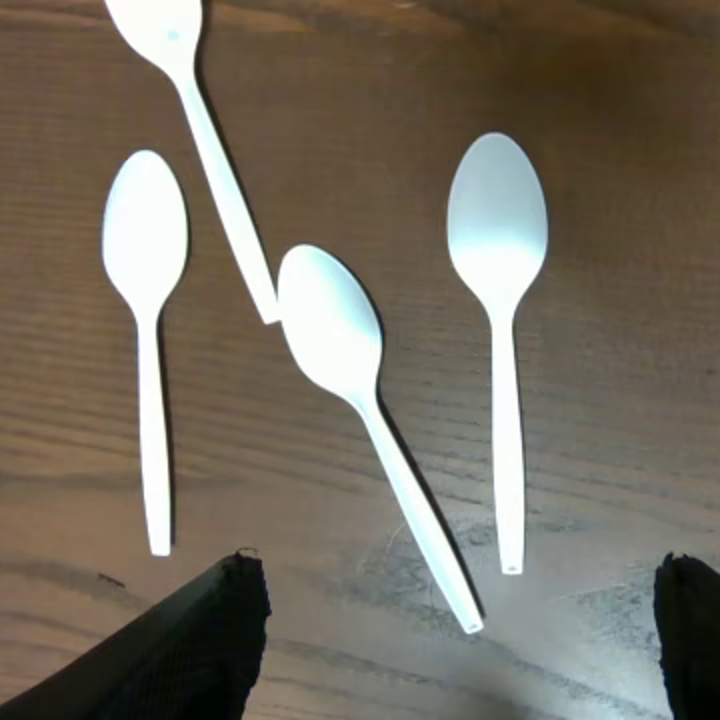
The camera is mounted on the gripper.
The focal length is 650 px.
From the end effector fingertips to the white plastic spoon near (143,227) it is 22.8 centimetres.
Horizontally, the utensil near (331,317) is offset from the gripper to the left.
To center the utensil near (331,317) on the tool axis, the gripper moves 4.8 centimetres to the left and 2.5 centimetres down.
